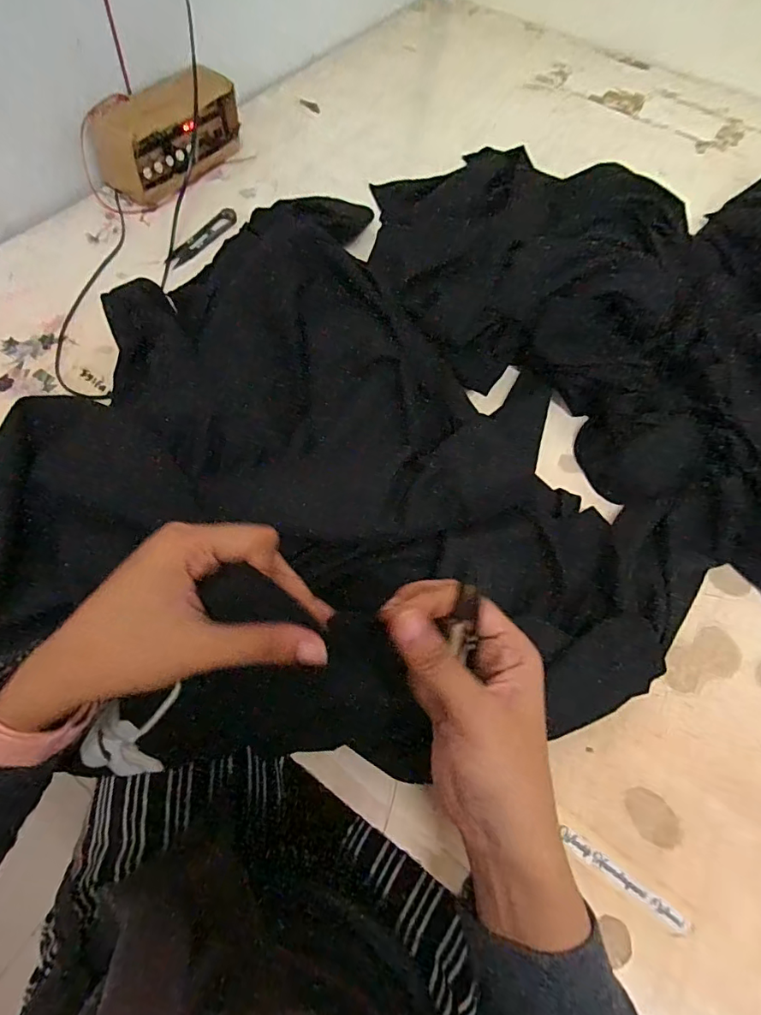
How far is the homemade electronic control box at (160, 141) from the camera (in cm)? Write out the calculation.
Endpoints: (95, 165), (237, 113)
True size ≈ 19.1 cm
Apparent size = √((237 - 95)² + (165 - 113)²) = 151 px
Focal length ≈ 490 px
Depth = focal length × true size / apparent size = 490 × 19.1 / 151 = 62.0 cm
